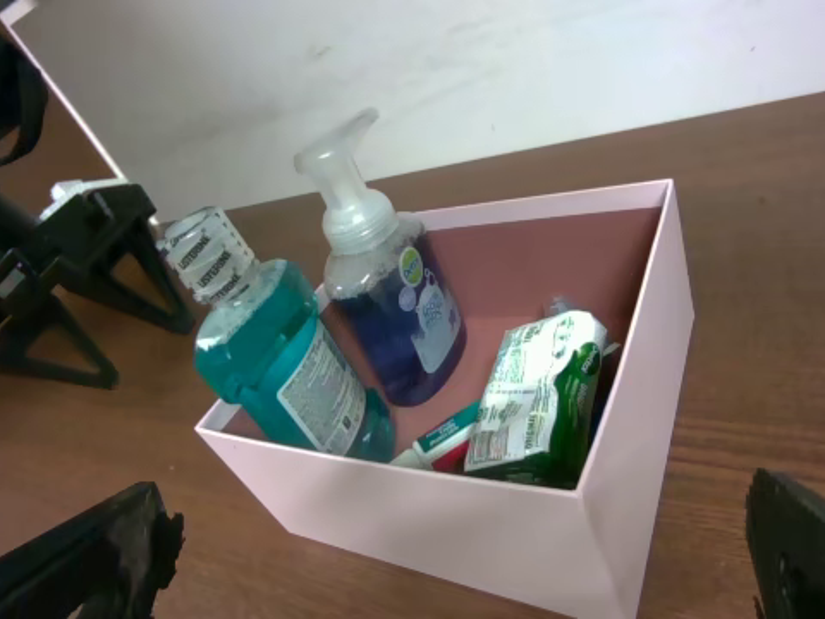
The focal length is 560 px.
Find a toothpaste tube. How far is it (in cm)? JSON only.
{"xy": [437, 449], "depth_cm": 29.7}
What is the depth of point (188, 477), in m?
0.392
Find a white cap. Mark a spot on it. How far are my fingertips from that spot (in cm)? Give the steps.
Where the fingertips would meet: at (434, 512), depth ≈ 9.5 cm
White cap: at (361, 220), depth ≈ 31.1 cm
Ahead = object depth − fingertip depth = 31.1 − 9.5 = 21.6 cm
Right of the fingertips ≈ -4.1 cm
Down from the fingertips ≈ -8.3 cm
Straight-line distance = √(ahead² + right² + down²) = √(21.6² + (-4.1)² + (-8.3)²) = 23.5 cm
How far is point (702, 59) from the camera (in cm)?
51.9
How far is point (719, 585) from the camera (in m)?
0.213
